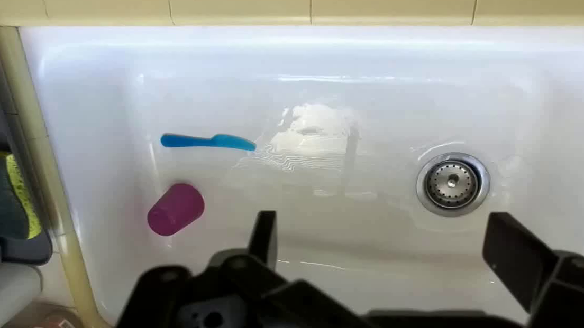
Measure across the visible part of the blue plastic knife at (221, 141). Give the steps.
Real size: about 17.0 cm
Edge pixels: (160, 138), (255, 143)
Size in the image = sqrt((255 - 160)^2 + (143 - 138)^2) = 95 px
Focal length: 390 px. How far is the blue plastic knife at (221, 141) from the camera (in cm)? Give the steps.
Distance from the camera = focal length * real size / size in the image = 390 * 17.0 / 95 = 69.8 cm
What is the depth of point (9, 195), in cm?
49.7
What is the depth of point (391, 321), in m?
0.094
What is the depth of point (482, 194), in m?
0.612
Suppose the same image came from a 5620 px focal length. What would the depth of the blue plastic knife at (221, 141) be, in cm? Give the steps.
Distance from the camera = focal length * real size / size in the image = 5620 * 17.0 / 95 = 1005.7 cm
